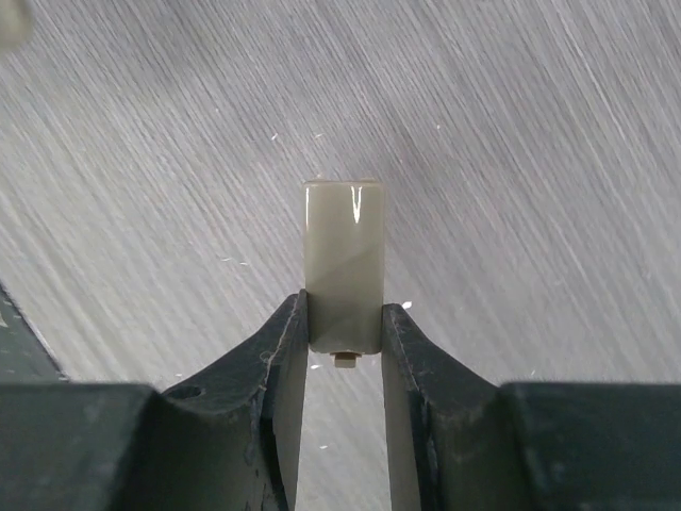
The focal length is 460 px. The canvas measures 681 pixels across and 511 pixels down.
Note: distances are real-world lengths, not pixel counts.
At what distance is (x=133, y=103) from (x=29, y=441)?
0.24m

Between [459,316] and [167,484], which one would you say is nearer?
[167,484]

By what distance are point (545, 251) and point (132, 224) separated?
0.22 meters

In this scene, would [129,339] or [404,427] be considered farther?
[129,339]

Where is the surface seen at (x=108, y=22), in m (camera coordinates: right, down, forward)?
(-0.119, -0.119, 0.237)

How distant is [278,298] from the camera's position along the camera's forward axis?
255mm

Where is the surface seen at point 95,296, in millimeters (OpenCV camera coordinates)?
(-137, 23, 259)

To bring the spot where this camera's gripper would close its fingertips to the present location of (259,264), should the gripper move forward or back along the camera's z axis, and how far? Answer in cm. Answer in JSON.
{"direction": "forward", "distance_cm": 10.3}

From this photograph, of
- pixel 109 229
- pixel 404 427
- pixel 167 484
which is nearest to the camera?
pixel 167 484

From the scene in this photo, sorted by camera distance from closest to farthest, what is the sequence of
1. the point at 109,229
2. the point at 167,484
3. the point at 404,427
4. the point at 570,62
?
the point at 167,484 → the point at 404,427 → the point at 570,62 → the point at 109,229

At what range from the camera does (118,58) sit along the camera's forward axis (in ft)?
0.79

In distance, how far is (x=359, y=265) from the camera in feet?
0.45

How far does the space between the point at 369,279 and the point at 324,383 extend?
14.0 cm

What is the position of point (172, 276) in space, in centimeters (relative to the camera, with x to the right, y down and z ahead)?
(-9.2, 1.1, 25.6)

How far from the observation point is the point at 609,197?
0.783 feet

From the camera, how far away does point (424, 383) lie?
0.08 metres

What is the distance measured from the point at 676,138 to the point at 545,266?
94 millimetres

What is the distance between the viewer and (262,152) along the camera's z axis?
244 mm

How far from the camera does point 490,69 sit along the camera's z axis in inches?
9.14

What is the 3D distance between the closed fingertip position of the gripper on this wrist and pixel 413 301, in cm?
11.0

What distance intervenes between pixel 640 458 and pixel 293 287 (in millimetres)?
228

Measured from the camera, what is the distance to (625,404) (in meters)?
0.03

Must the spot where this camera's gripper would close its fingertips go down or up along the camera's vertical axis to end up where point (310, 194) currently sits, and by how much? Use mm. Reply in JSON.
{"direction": "up", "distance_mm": 35}

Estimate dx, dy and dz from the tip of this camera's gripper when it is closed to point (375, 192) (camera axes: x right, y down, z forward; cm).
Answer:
(0.8, -3.5, -2.0)

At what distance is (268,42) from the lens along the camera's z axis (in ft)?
0.77

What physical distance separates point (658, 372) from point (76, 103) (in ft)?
1.15

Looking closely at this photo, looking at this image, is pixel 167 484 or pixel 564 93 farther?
pixel 564 93
